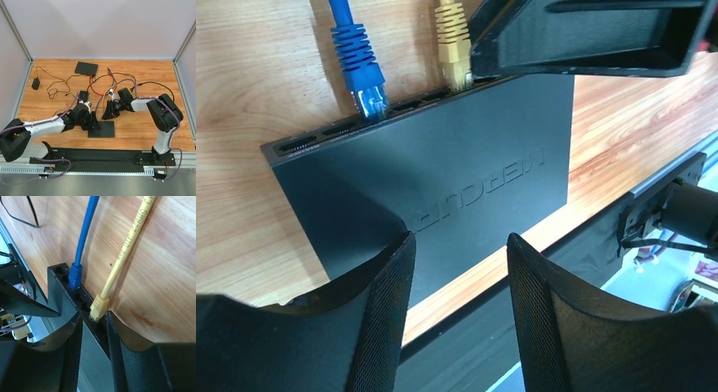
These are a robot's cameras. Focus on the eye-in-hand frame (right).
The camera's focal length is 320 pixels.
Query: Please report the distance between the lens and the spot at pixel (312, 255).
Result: around 15.1 cm
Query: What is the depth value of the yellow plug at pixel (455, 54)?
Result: around 13.7 cm
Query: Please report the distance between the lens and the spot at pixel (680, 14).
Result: around 11.0 cm
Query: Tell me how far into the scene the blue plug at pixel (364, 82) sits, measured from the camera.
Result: around 11.8 cm
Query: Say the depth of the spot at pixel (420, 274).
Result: around 16.4 cm
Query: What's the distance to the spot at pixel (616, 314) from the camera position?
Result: around 6.1 cm
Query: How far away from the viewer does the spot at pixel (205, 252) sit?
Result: around 12.3 cm
